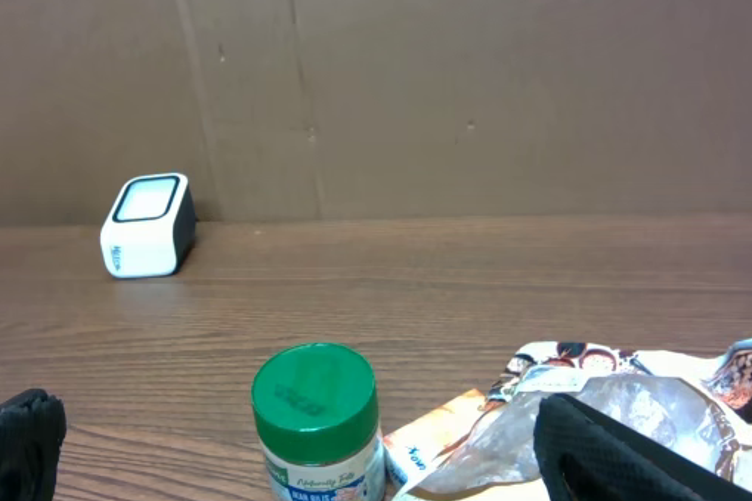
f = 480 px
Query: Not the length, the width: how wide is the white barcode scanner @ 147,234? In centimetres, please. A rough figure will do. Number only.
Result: 11
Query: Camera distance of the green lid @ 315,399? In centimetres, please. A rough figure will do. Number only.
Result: 24
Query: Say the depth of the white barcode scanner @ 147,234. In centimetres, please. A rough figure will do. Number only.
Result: 55
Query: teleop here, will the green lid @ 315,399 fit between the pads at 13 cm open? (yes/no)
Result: yes
